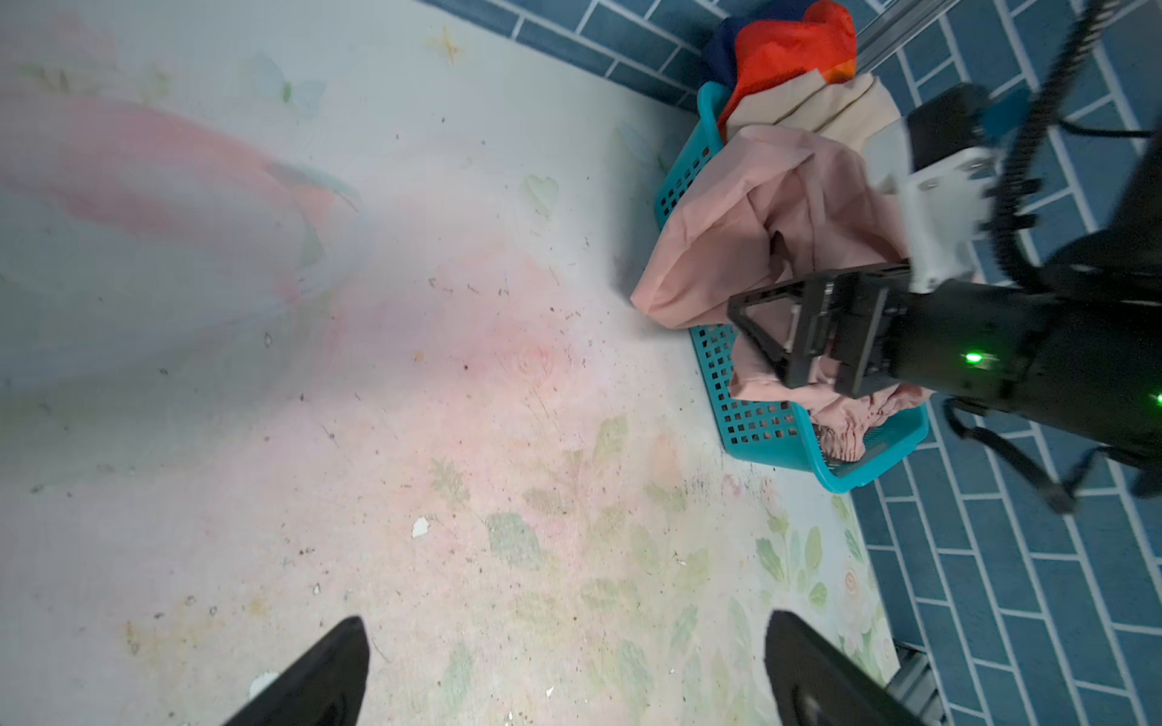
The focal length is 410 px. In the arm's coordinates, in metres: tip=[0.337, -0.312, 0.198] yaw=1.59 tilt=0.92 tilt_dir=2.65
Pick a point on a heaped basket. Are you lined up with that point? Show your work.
Heaped basket: pixel (754, 427)
Where the gripper would land if lowered straight down: (392, 568)
Offset right in the image ≈ 0.301 m
Offset up in the image ≈ 0.104 m
Image right, in the arm's axes = (cos(yaw), sin(yaw)) = (cos(1.59), sin(1.59)) = (-0.019, 1.000)
Image up, in the arm's axes = (-sin(yaw), cos(yaw)) = (-1.000, -0.019)
Move = offset right × image right + offset up × image up = 0.301 × (-0.019, 1.000) + 0.104 × (-1.000, -0.019) = (-0.110, 0.299) m
Target = tip + move = (0.337, -0.312) + (-0.110, 0.299) = (0.227, -0.013) m
Length of the move = √((-0.110)² + 0.299²) = 0.319 m
Lined up (within 0.02 m)? 0.319 ≥ 0.02, so no
